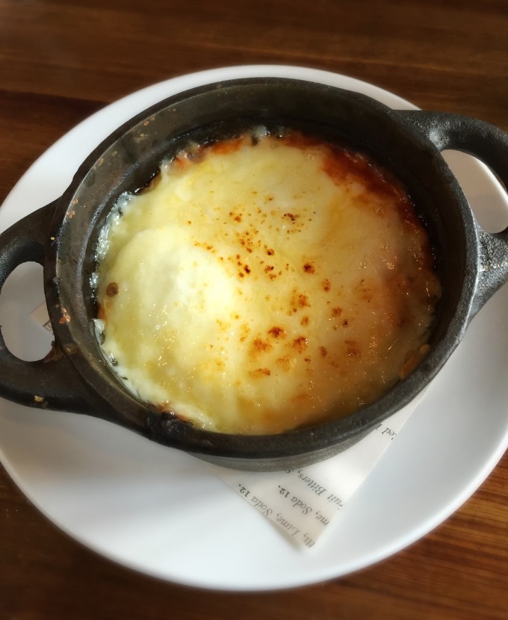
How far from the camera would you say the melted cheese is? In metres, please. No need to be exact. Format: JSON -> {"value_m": 0.29}
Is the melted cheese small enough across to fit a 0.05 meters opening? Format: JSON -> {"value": false}
